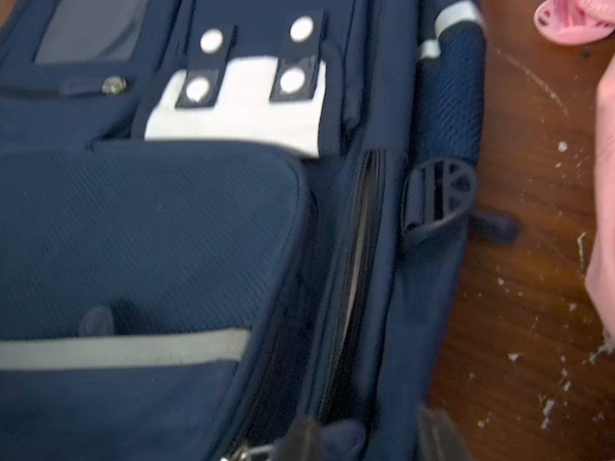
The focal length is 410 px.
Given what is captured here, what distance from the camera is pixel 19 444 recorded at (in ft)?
0.562

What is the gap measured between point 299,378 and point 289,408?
1.0cm

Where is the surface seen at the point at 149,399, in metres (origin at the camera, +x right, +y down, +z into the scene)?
(-0.056, 0.056, 0.158)

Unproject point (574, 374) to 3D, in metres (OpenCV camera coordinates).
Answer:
(0.120, 0.060, 0.180)

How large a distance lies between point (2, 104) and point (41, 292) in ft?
0.559

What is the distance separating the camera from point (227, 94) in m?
0.227

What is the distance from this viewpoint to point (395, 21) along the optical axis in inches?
8.26

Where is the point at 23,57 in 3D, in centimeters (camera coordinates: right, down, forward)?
(-20.8, -12.0, 31.1)

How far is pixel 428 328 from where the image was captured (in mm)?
167

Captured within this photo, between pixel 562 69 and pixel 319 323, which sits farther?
pixel 562 69

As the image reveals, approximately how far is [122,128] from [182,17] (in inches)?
3.17

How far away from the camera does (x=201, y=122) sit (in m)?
0.223

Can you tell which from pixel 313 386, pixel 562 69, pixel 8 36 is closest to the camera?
pixel 313 386

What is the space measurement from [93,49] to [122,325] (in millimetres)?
201

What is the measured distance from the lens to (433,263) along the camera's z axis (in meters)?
0.173

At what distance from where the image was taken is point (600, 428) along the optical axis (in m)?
0.171

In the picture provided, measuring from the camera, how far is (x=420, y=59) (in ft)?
0.682

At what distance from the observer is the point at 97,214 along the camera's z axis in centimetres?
20.6

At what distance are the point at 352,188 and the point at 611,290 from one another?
10.4 centimetres

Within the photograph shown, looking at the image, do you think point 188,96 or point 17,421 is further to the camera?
point 188,96

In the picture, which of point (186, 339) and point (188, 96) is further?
point (188, 96)

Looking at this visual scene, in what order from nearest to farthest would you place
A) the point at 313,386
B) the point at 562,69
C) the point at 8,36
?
the point at 313,386 < the point at 562,69 < the point at 8,36

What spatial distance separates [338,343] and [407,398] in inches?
1.29
